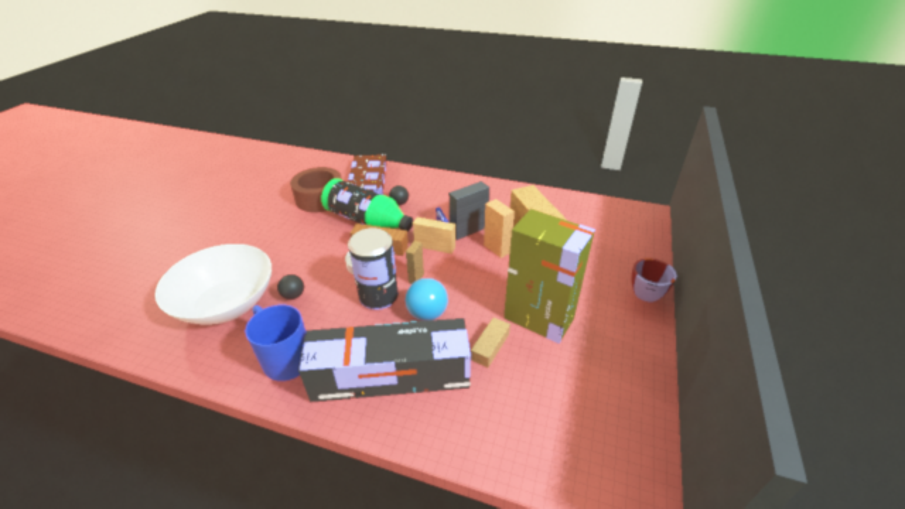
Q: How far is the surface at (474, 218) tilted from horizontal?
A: About 90°.
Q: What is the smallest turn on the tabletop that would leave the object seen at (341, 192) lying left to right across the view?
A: About 33°.
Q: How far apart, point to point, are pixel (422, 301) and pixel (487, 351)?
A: About 12.1 cm.
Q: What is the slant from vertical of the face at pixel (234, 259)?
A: About 34°.
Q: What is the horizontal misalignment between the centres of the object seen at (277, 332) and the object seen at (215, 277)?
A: About 18.2 cm.
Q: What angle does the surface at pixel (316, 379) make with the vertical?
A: About 0°.
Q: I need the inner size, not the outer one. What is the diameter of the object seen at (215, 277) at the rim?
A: About 16.8 cm.
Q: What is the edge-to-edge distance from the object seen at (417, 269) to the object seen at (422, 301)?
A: About 3.6 cm.
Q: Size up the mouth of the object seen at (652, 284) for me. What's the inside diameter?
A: About 5.8 cm.
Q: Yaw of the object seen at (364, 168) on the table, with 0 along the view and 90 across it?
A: About 2°.
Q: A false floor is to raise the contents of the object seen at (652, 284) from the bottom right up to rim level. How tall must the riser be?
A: About 4.5 cm.
